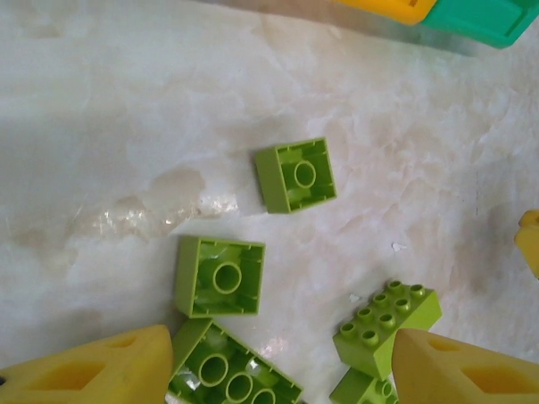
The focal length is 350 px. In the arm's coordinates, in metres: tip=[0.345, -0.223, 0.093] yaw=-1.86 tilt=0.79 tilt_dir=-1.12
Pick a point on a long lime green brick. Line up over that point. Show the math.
Long lime green brick: at (363, 341)
Spot straight below the gripper: (196, 307)
Gap right in the picture ≈ 0.094 m
Gap up in the picture ≈ -0.029 m
Picture right, in the arm's axes = (cos(yaw), sin(yaw)) = (cos(-1.86), sin(-1.86)) = (-0.285, -0.958)
Picture up, in the arm's axes = (-sin(yaw), cos(yaw)) = (0.958, -0.285)
Move = gap right * picture right + gap up * picture up = 0.094 * (-0.285, -0.958) + (-0.029) * (0.958, -0.285) = (-0.055, -0.082) m
New position = tip + move = (0.345, -0.223) + (-0.055, -0.082) = (0.290, -0.305) m
Distance to move = sqrt((-0.055)^2 + (-0.082)^2) = 0.099 m
Lined up already (within 0.02 m)? 0.099 >= 0.02, so no
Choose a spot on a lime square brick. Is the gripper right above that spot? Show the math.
Lime square brick: at (294, 171)
Spot straight below the gripper: (196, 307)
Gap right in the picture ≈ 0.046 m
Gap up in the picture ≈ 0.059 m
Picture right, in the arm's axes = (cos(yaw), sin(yaw)) = (cos(-1.86), sin(-1.86)) = (-0.285, -0.958)
Picture up, in the arm's axes = (-sin(yaw), cos(yaw)) = (0.958, -0.285)
Move = gap right * picture right + gap up * picture up = 0.046 * (-0.285, -0.958) + 0.059 * (0.958, -0.285) = (0.043, -0.061) m
New position = tip + move = (0.345, -0.223) + (0.043, -0.061) = (0.388, -0.284) m
Distance to move = sqrt(0.043^2 + (-0.061)^2) = 0.075 m
Lined up (within 0.02 m)? 0.075 >= 0.02, so no
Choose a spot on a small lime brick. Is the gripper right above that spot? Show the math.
Small lime brick: at (366, 400)
Spot straight below the gripper: (196, 307)
Gap right in the picture ≈ 0.103 m
Gap up in the picture ≈ -0.065 m
Picture right, in the arm's axes = (cos(yaw), sin(yaw)) = (cos(-1.86), sin(-1.86)) = (-0.285, -0.958)
Picture up, in the arm's axes = (-sin(yaw), cos(yaw)) = (0.958, -0.285)
Move = gap right * picture right + gap up * picture up = 0.103 * (-0.285, -0.958) + (-0.065) * (0.958, -0.285) = (-0.092, -0.080) m
New position = tip + move = (0.345, -0.223) + (-0.092, -0.080) = (0.253, -0.303) m
Distance to move = sqrt((-0.092)^2 + (-0.080)^2) = 0.122 m
Lined up (within 0.02 m)? 0.122 >= 0.02, so no
